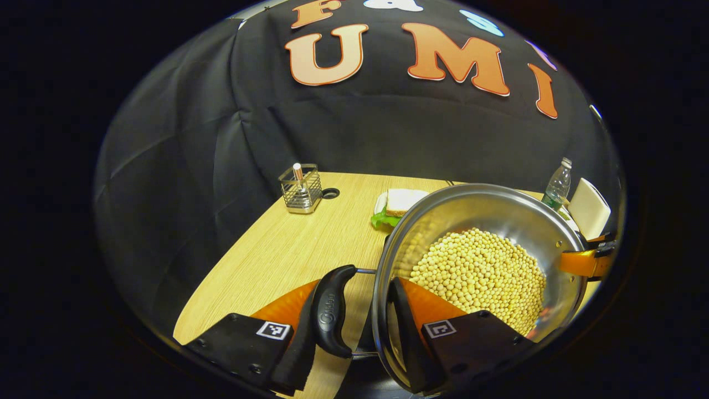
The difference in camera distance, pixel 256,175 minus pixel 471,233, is 440 millimeters.
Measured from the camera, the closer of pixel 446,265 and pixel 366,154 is pixel 446,265.
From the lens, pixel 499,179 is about 508 millimeters away.
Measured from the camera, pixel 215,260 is 478 millimeters away.
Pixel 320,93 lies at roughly 470 millimeters from the camera.
